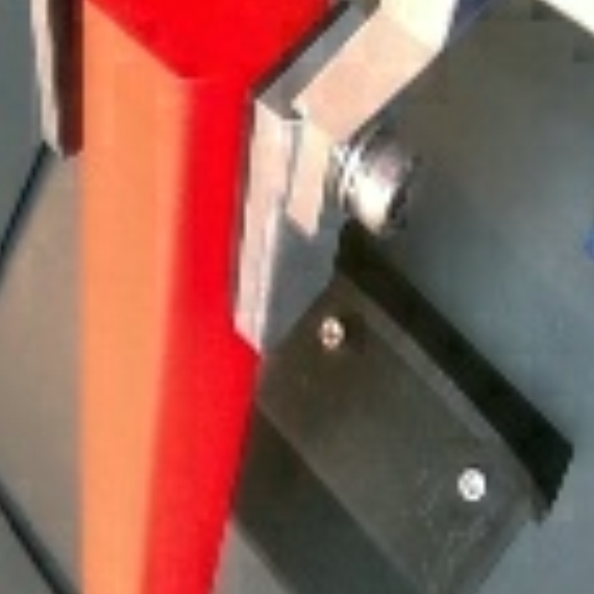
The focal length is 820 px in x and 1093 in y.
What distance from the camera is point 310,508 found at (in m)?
0.372

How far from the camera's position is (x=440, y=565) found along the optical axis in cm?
36.1

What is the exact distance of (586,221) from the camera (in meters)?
0.341

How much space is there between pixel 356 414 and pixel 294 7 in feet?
0.829

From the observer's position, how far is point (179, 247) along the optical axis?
0.135 metres

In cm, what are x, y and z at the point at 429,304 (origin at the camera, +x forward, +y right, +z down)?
(36.3, 5.5, 0.3)

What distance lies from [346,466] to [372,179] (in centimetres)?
27.3

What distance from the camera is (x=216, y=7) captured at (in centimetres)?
12.6

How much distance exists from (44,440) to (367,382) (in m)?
0.194

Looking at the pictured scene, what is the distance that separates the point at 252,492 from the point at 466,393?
0.110 metres

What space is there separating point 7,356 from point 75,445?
0.196 ft

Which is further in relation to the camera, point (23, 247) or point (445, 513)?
point (23, 247)

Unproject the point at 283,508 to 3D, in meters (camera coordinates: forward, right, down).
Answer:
(0.369, -0.006, 0.071)

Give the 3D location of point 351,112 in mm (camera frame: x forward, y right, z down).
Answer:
(109, 7, -18)

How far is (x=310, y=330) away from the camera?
1.236 ft

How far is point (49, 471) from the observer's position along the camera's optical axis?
0.448 m

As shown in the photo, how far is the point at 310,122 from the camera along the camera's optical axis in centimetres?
11.1

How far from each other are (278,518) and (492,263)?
12.2 cm

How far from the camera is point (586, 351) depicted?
343mm
